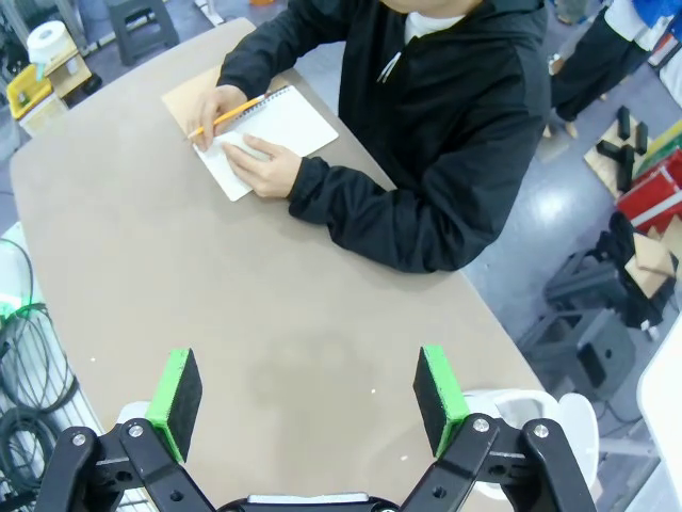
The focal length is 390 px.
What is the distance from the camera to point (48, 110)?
1.45 meters

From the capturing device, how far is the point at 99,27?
1.76 m

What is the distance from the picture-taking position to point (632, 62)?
1138 mm

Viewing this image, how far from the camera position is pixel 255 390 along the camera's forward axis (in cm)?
51.2

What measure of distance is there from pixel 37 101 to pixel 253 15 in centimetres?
126.6

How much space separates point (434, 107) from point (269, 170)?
25.4 centimetres

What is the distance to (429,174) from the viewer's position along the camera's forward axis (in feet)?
1.67

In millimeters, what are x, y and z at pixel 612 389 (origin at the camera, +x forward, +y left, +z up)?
(1044, -923, -423)

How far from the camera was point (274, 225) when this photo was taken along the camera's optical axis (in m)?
0.58

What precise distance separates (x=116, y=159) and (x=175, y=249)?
22.0 centimetres

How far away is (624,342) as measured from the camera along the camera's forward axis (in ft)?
3.58

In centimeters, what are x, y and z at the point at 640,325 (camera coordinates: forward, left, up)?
(106.2, -105.4, -21.2)

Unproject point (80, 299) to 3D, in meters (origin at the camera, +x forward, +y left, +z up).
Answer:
(0.520, 0.415, -0.054)

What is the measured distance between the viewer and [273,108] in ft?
2.09

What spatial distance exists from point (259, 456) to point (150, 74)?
721 mm

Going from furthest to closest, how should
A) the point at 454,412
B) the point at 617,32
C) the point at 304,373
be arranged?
1. the point at 617,32
2. the point at 304,373
3. the point at 454,412

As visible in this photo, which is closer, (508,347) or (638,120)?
(508,347)

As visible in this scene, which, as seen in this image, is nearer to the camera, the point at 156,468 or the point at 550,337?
the point at 156,468

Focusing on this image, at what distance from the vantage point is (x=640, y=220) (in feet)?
4.87

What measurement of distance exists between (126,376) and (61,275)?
0.685 ft

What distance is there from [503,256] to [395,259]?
1.21 meters

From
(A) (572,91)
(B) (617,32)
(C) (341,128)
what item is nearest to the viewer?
(C) (341,128)
